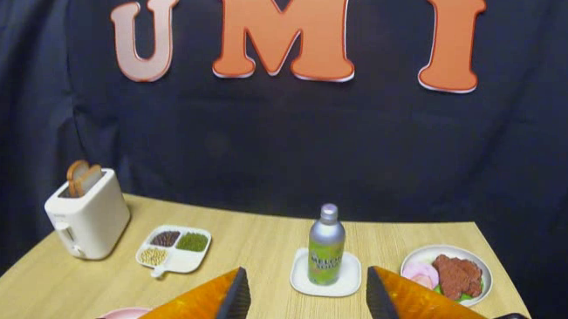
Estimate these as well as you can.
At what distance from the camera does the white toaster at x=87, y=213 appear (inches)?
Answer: 19.5 inches
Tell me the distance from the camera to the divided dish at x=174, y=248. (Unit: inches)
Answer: 23.3 inches
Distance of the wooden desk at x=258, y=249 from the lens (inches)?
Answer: 24.4 inches
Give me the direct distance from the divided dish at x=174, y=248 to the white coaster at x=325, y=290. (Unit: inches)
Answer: 13.8 inches
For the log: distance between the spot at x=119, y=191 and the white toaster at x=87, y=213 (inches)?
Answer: 6.8 inches
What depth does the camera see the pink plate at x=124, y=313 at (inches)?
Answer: 15.6 inches
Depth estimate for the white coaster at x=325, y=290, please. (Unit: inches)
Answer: 18.9 inches
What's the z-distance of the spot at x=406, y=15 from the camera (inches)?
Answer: 20.2 inches
